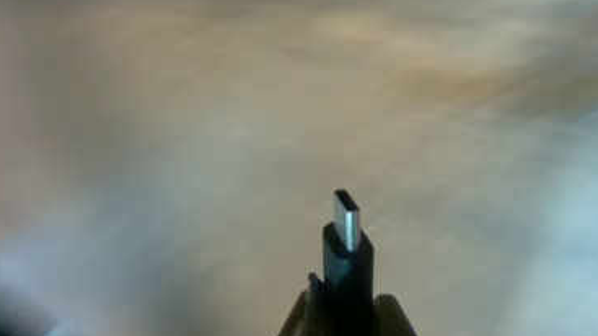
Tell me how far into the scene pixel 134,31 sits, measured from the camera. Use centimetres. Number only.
27
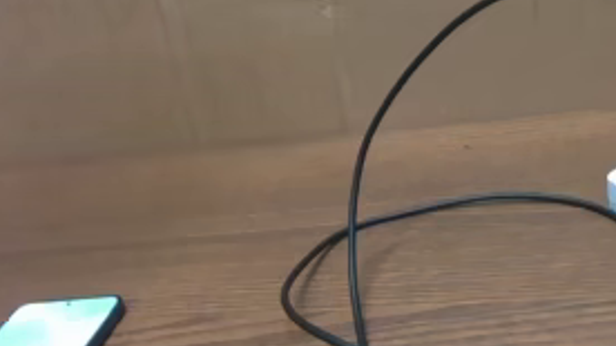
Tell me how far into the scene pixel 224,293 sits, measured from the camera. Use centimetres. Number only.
48
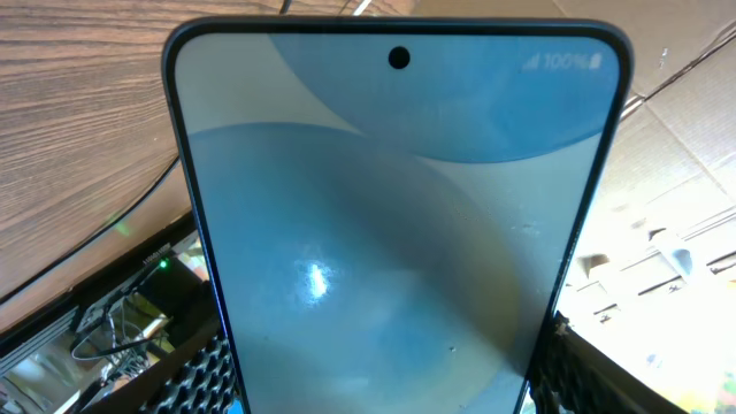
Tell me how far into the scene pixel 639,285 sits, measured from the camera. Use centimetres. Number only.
87
